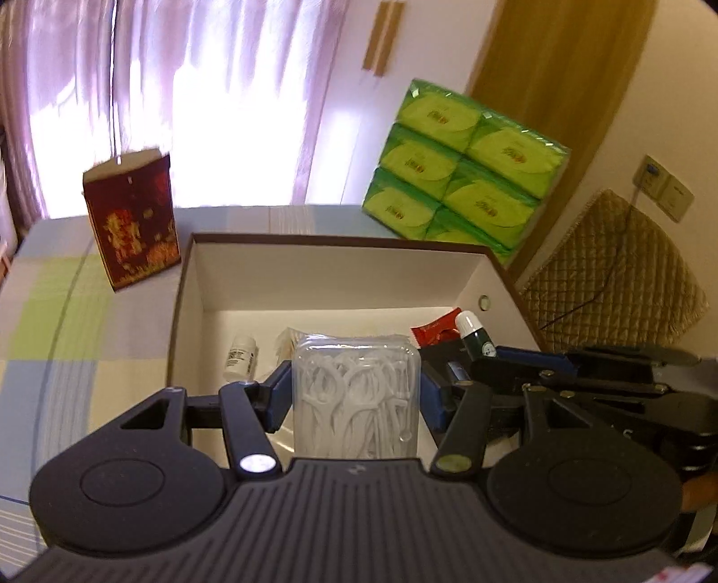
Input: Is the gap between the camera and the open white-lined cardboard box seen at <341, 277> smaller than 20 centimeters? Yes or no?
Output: no
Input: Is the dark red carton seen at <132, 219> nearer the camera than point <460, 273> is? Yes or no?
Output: yes
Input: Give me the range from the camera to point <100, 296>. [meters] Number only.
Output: 0.336
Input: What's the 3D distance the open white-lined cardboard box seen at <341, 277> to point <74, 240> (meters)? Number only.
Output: 0.424
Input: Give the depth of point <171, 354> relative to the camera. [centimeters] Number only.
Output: 20.9
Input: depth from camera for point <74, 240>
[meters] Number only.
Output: 0.377
